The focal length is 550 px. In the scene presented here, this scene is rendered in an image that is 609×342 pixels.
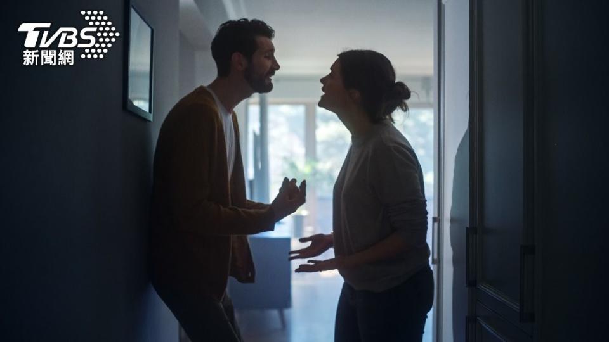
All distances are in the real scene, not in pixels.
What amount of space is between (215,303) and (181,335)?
96.8 inches

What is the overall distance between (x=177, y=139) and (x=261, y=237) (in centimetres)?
304

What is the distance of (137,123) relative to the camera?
1.74 metres

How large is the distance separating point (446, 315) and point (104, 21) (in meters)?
1.85

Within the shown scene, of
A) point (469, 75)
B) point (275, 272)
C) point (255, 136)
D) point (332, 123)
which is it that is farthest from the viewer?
point (332, 123)

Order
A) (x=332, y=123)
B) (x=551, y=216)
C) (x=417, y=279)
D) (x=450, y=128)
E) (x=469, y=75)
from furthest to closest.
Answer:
(x=332, y=123)
(x=450, y=128)
(x=469, y=75)
(x=417, y=279)
(x=551, y=216)

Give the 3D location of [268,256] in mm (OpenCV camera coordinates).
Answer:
(-302, 711, 4559)

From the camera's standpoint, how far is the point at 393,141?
1.61m

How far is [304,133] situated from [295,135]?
6.9 inches

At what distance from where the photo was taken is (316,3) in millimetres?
5199

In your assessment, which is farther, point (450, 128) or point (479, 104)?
point (450, 128)

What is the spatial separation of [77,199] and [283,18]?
485 centimetres

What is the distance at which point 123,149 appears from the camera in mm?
1560

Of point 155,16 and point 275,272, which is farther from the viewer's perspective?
point 275,272

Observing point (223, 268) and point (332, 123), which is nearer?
point (223, 268)

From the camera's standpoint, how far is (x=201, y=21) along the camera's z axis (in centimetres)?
360

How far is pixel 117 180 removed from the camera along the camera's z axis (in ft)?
4.90

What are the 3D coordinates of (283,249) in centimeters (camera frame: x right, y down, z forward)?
(-18, 65, 457)

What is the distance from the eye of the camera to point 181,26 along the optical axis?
377 cm

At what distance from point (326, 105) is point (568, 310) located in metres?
0.95

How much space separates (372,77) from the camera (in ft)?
5.64

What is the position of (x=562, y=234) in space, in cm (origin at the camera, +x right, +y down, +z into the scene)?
(58, 14, 123)

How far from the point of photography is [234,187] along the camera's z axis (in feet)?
6.44
